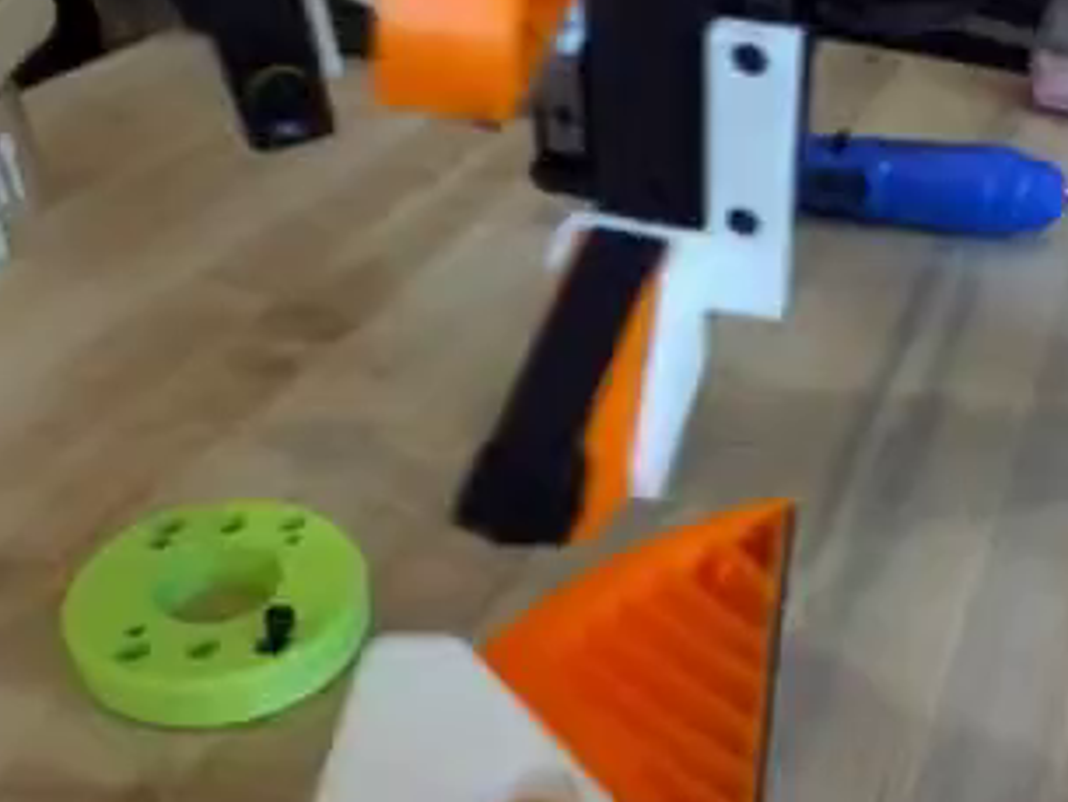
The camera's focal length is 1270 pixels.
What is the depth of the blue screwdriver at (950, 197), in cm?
64.2
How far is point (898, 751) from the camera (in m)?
0.385
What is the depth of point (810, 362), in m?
0.564
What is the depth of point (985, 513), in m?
0.483
